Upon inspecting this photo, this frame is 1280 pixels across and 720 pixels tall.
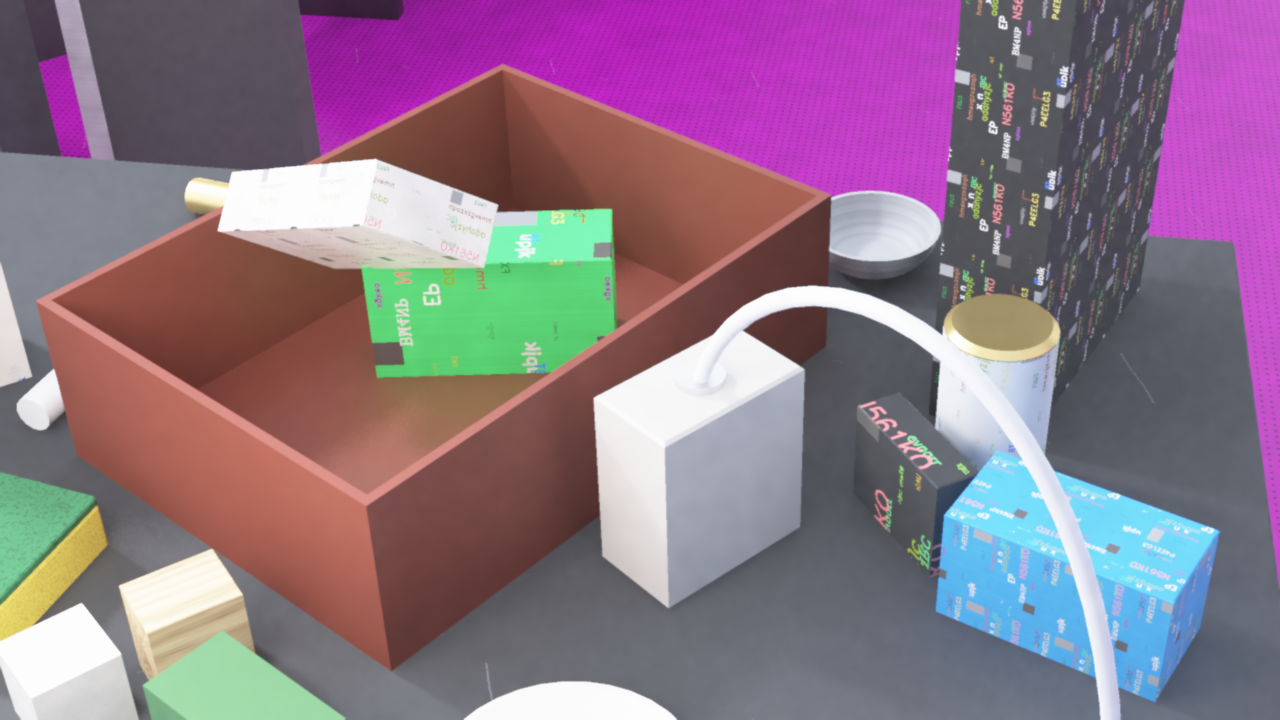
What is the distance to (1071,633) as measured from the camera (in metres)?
0.989

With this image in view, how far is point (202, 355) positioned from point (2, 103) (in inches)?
57.77

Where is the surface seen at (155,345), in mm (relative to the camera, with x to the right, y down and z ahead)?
(-314, -9, 1188)

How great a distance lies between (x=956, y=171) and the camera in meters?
1.079

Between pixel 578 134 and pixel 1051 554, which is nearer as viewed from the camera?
pixel 1051 554

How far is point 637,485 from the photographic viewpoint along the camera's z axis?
1018mm

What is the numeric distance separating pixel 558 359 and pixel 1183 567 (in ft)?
1.460

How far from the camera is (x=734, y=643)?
1.026 metres

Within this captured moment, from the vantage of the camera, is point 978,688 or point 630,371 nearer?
point 978,688

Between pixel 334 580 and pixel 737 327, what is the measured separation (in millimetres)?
273

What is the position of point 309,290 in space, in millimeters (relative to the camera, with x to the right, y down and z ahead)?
(-230, -48, 1276)

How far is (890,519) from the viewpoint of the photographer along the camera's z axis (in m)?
1.089

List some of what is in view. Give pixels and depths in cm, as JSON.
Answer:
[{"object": "block", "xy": [183, 611], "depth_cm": 97.1}]

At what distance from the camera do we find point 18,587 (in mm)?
1034

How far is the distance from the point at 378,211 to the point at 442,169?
11.64 inches

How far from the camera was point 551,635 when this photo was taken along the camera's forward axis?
1035 mm

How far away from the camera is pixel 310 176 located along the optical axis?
1.093 m

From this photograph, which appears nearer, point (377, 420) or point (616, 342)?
point (616, 342)
